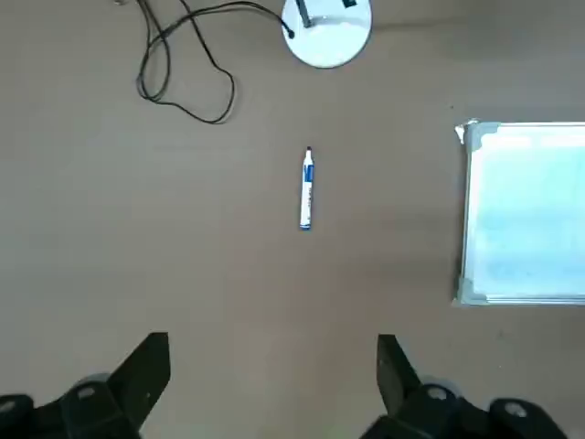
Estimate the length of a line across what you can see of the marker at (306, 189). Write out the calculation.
True span ~ 13.7 cm
Edge pixels: (304, 230), (309, 147)
Span in pixels = sqrt((309 - 304)**2 + (230 - 147)**2) = 83 px
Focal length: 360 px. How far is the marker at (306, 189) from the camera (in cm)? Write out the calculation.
Distance = focal length * true span / span in pixels = 360 * 13.7 / 83 = 59.4 cm
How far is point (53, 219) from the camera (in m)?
0.628
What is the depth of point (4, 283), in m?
0.650
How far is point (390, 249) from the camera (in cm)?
59.8
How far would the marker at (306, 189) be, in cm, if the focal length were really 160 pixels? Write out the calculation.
Distance = focal length * true span / span in pixels = 160 * 13.7 / 83 = 26.4 cm
